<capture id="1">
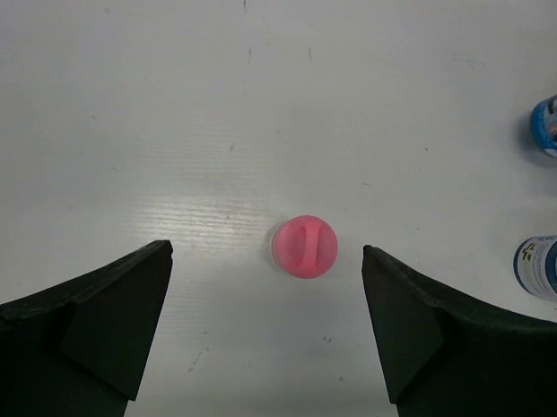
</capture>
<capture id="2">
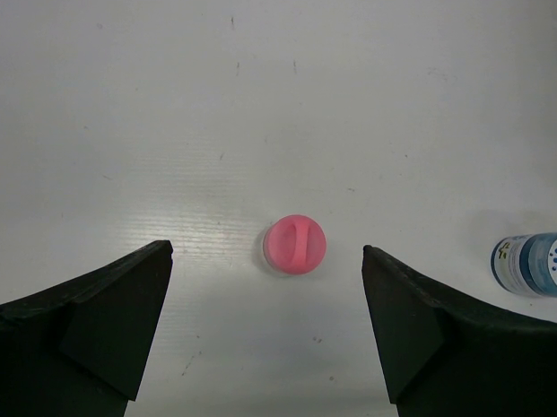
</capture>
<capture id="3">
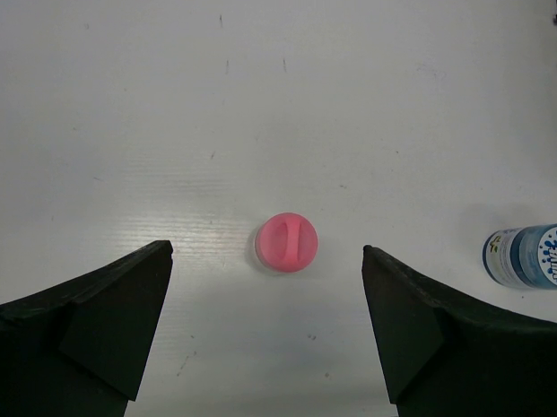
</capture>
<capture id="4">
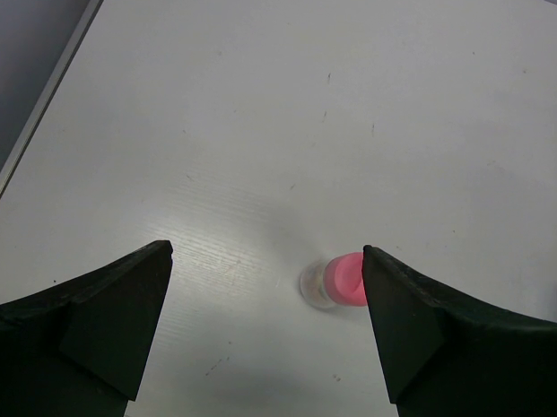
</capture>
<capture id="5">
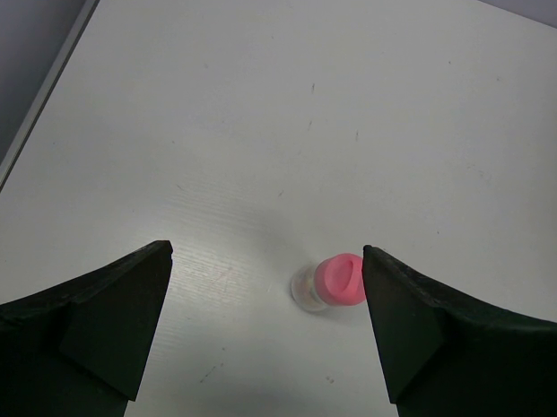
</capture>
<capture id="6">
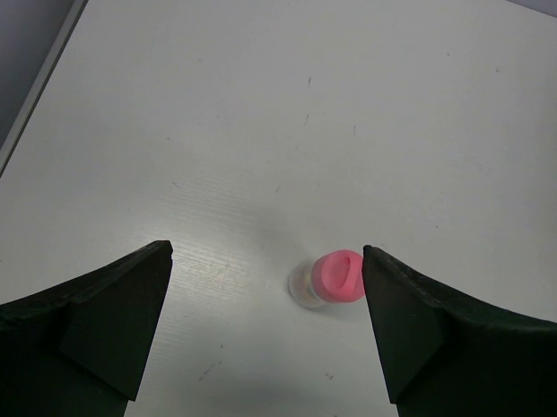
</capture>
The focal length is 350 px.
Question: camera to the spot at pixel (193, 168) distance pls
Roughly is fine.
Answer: around 404 millimeters

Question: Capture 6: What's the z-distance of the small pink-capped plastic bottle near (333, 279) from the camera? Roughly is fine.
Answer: around 269 millimeters

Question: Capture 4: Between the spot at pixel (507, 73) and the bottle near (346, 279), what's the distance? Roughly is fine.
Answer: around 436 millimeters

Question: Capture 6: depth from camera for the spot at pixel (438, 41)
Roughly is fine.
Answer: around 518 millimeters

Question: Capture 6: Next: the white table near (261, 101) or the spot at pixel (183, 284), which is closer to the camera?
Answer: the spot at pixel (183, 284)

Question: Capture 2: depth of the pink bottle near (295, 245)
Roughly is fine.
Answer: around 233 millimeters

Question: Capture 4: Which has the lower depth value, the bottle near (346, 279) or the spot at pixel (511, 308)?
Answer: the bottle near (346, 279)

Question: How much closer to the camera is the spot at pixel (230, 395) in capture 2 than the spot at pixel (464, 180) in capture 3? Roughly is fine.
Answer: 70 millimeters

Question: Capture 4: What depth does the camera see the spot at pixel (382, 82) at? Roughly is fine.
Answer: around 461 millimeters

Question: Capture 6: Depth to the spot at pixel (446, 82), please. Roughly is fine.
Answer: around 500 millimeters

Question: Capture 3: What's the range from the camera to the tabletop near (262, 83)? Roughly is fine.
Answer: around 388 millimeters

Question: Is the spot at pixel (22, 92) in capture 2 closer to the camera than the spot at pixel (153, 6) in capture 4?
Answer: yes

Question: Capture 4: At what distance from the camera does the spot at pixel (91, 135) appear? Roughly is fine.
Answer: around 389 millimeters

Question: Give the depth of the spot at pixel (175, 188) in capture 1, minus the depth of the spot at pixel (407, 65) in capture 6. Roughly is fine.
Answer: -150 millimeters

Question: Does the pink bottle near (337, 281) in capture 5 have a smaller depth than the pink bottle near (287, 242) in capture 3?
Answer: no

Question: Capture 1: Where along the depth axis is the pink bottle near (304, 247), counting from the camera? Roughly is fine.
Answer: around 219 millimeters

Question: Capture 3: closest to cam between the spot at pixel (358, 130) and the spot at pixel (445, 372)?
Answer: the spot at pixel (445, 372)

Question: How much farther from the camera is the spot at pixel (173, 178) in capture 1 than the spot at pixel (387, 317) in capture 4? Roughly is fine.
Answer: 234 millimeters

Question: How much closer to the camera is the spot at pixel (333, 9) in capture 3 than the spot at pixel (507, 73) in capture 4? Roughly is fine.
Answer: 82 millimeters

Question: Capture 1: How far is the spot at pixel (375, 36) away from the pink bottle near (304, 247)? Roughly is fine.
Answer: around 282 millimeters

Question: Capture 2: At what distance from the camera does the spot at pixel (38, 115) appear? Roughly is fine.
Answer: around 352 millimeters

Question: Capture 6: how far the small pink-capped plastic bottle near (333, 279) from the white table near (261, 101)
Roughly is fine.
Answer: around 262 millimeters

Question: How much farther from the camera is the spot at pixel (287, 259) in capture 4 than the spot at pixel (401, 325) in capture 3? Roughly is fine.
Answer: 287 millimeters

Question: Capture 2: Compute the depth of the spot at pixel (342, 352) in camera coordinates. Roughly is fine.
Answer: around 352 millimeters

